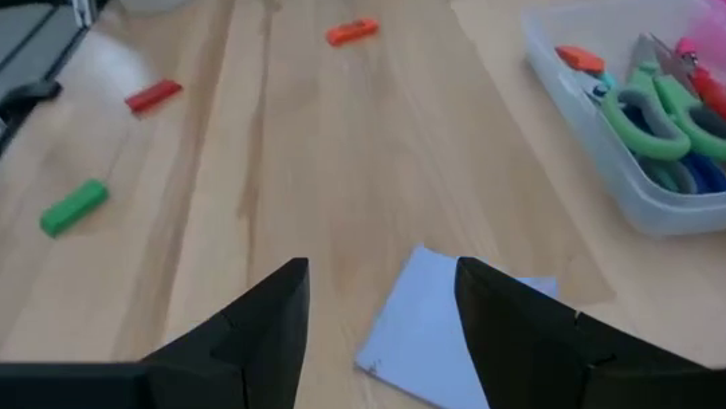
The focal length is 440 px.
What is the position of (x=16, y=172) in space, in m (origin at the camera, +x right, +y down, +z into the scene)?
(-0.283, -0.026, 0.336)

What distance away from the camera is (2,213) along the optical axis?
30.3 centimetres

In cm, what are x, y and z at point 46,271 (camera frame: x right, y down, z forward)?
(-20.2, 4.3, 26.4)

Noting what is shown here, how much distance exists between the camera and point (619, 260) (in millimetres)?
233

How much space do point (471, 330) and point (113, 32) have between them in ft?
1.840

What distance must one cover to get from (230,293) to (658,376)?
0.222 m

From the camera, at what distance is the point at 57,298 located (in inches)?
9.81

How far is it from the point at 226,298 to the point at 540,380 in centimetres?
20.0

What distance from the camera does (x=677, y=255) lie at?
232 mm

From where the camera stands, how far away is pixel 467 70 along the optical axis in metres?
0.364

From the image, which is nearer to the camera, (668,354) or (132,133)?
(668,354)

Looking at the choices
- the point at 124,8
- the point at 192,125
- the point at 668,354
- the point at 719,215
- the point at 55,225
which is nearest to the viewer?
the point at 668,354

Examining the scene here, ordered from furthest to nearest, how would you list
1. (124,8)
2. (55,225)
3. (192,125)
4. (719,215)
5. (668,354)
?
(124,8) → (192,125) → (55,225) → (719,215) → (668,354)

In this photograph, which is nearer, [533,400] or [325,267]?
[533,400]

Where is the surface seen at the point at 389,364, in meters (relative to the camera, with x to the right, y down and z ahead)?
(0.012, 0.074, 0.204)

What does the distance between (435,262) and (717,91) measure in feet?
0.616

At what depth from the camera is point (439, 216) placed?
26.4cm

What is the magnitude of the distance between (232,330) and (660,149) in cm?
23.5

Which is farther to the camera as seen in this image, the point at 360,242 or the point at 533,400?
the point at 360,242

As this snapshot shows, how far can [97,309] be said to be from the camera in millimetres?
242

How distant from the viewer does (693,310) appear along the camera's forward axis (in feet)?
0.695

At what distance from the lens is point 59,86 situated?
41.6cm

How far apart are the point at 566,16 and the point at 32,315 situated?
43.0cm
